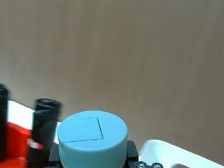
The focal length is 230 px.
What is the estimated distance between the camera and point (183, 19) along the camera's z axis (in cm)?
41.2

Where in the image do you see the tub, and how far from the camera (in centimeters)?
[94, 140], 13.0 centimeters

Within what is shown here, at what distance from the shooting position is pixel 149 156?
422mm

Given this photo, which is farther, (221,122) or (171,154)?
(221,122)

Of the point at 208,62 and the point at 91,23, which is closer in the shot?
the point at 208,62

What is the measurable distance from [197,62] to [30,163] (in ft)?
1.161

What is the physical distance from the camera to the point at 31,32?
54.3 centimetres

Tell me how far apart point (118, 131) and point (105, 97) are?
0.398 m

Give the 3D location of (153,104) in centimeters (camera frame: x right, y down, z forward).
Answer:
(8.7, 4.3, 49.7)

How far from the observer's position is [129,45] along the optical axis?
0.468 metres

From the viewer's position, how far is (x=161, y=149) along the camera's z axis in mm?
425

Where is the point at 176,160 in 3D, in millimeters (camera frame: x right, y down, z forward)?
(118, 140, 426)

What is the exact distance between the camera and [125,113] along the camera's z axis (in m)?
0.532

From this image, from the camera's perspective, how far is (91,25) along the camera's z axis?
1.582 feet

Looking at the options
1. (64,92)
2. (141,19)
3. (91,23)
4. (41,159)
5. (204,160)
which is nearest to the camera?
(41,159)

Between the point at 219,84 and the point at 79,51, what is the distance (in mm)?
294

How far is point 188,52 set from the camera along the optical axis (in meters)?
0.430

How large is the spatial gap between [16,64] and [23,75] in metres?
0.035
